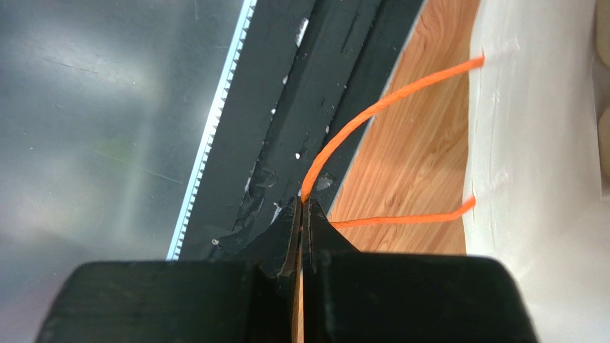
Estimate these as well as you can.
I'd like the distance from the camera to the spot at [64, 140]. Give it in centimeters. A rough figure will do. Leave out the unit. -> 37
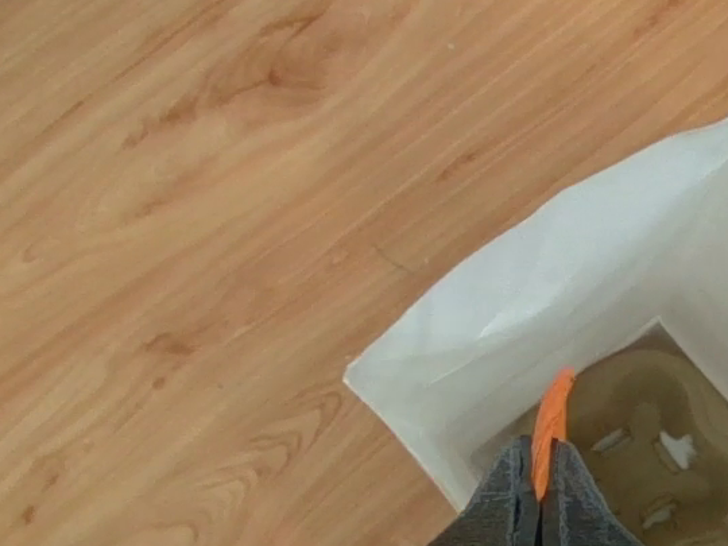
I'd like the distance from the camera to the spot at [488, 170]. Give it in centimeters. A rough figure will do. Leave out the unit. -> 48
